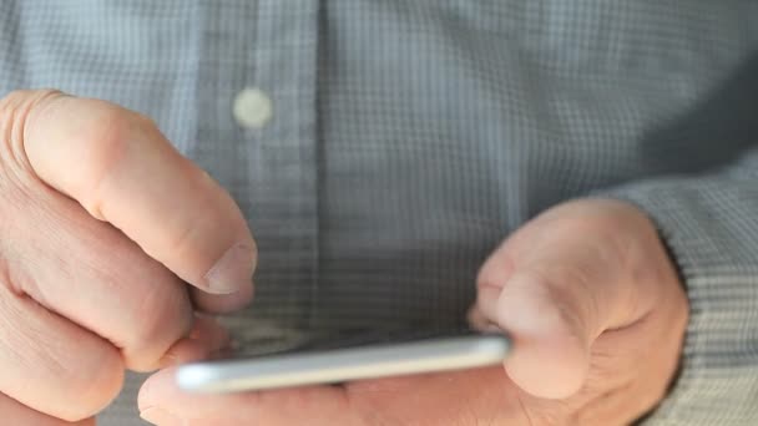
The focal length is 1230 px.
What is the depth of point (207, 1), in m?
0.41
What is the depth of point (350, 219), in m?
0.41
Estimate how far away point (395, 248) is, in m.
0.41
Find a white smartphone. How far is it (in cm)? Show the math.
Pixel: (348, 360)
Edge pixels: (176, 378), (510, 345)
Size in pixels = √((510 - 176)² + (378 - 345)²) = 336 px
Physical size ≈ 7.6 cm
Distance from the camera = focal length · physical size / size in pixels = 1230 · 7.6 / 336 = 27.8 cm
